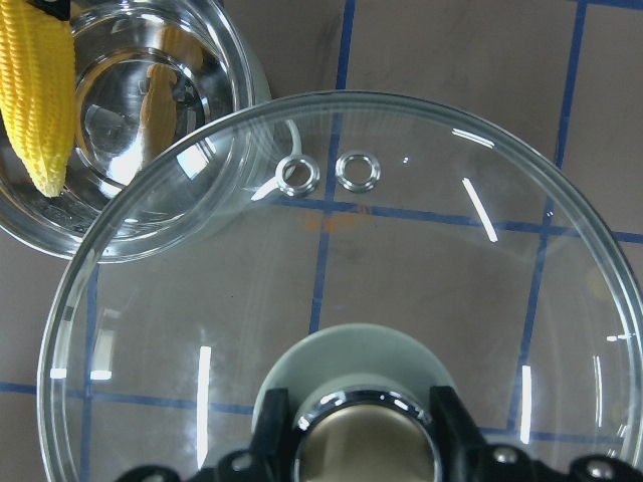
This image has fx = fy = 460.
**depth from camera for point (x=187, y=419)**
0.222 meters

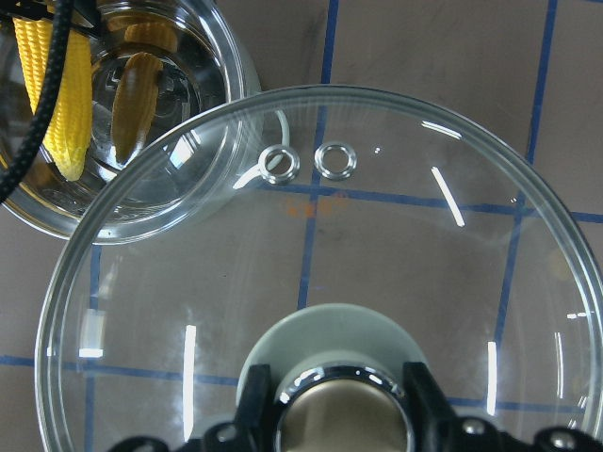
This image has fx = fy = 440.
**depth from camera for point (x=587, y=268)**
0.204 meters

